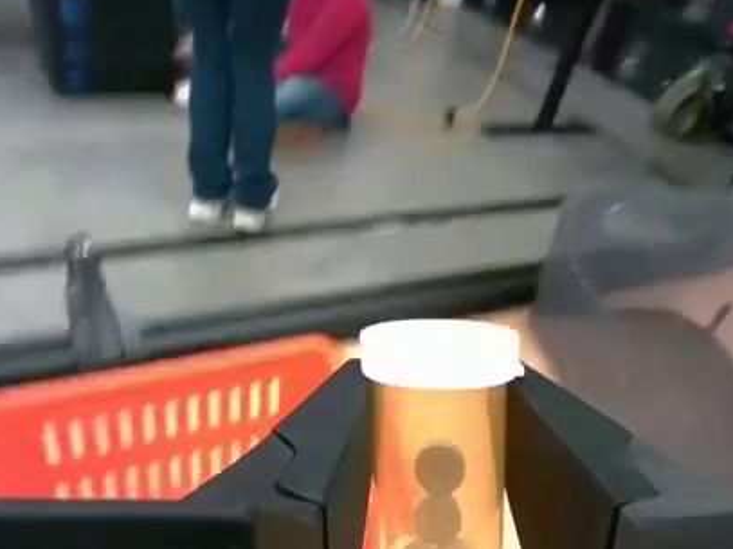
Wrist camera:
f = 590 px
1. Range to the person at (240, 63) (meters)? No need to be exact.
Roughly 1.6 m from the viewpoint.
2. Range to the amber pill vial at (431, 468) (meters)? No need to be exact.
Roughly 0.1 m from the viewpoint.
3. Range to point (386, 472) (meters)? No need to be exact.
Roughly 0.1 m from the viewpoint.
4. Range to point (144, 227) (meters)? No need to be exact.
Roughly 1.8 m from the viewpoint.
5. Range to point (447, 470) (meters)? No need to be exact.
Roughly 0.1 m from the viewpoint.
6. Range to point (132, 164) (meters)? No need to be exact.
Roughly 2.0 m from the viewpoint.
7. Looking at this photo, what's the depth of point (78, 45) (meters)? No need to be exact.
Looks like 2.3 m.
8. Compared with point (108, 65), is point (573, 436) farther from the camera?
no
